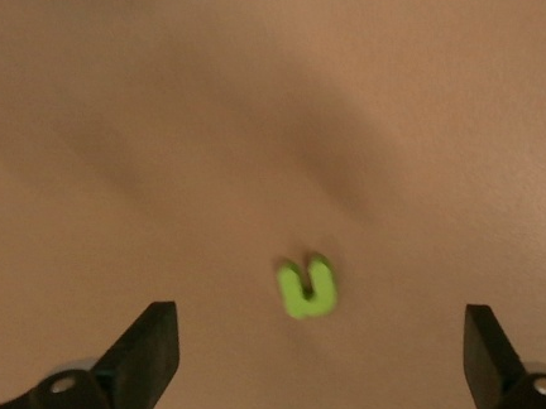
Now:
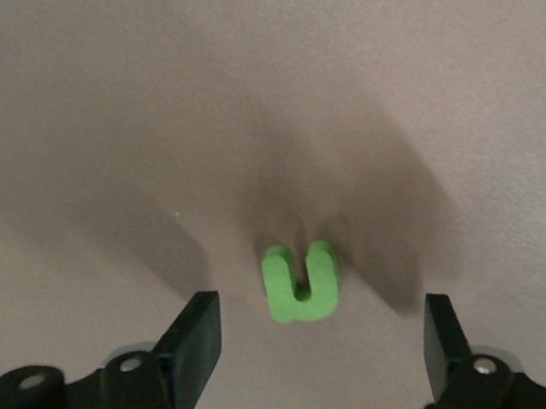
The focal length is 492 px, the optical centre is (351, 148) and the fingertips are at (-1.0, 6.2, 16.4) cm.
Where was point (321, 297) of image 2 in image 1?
[324, 296]
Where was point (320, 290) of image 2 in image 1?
[322, 292]
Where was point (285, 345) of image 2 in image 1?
[298, 334]
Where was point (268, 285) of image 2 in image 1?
[282, 290]
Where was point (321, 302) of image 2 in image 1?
[325, 300]
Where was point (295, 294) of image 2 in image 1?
[303, 296]
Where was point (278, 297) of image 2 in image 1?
[290, 298]
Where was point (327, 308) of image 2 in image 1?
[330, 305]
